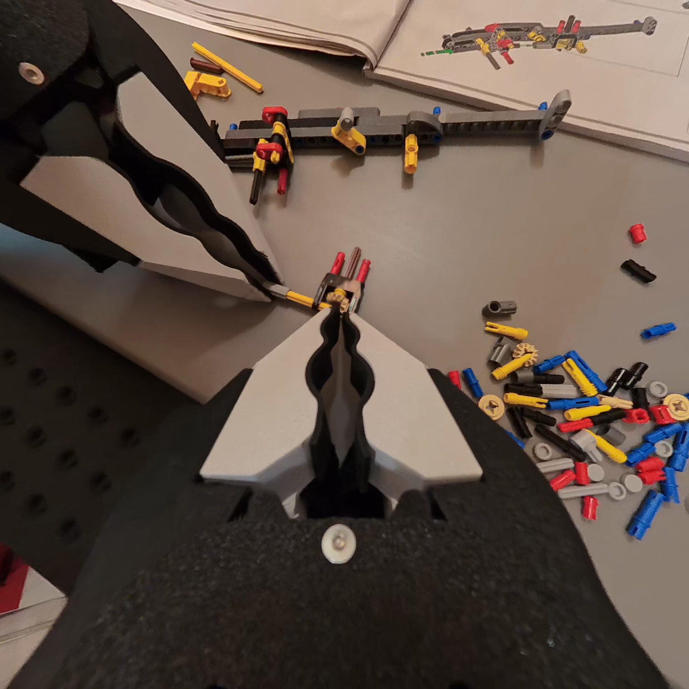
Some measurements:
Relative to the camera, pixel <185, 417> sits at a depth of 15.0 centimetres.
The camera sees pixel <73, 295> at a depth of 18.4 centimetres.
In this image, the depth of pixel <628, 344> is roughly 15.5 centimetres.
